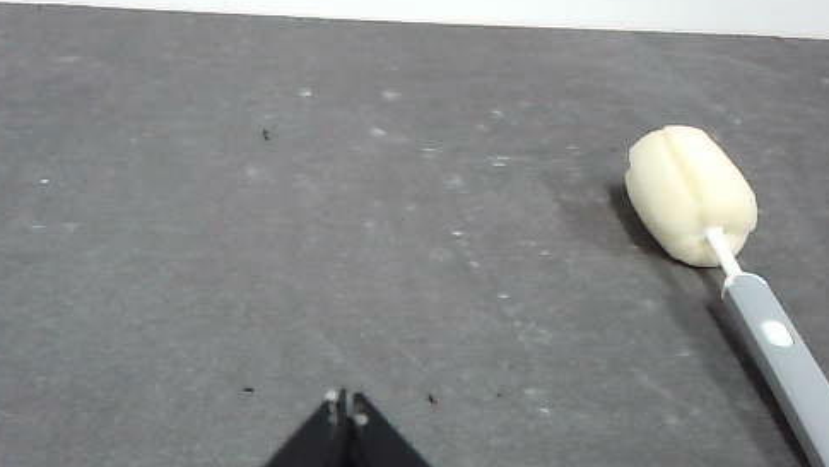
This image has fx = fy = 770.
If a vertical line through the gripper splits the frame and I delete the piece holding the sponge, is it the right or left piece that gets deleted? right
For the sponge to be deleted by the crop, which half of the frame should be trimmed off, right or left? right
